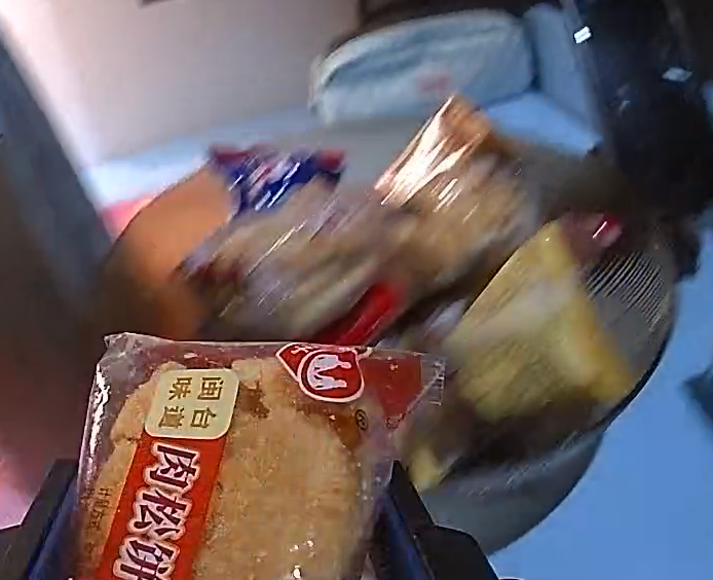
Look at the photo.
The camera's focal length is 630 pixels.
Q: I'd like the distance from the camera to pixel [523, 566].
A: ~9.2 in
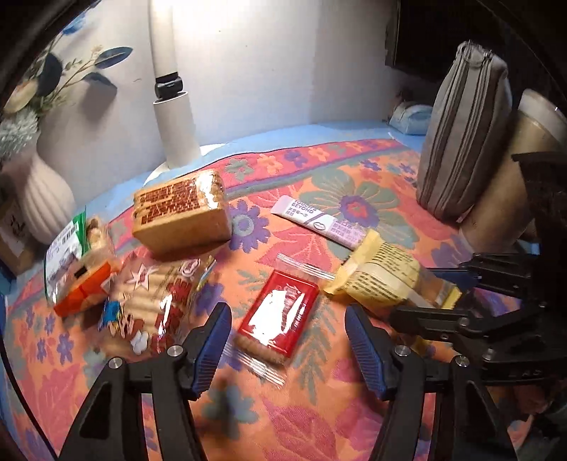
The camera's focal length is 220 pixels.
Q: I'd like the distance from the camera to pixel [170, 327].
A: ~4.3 in
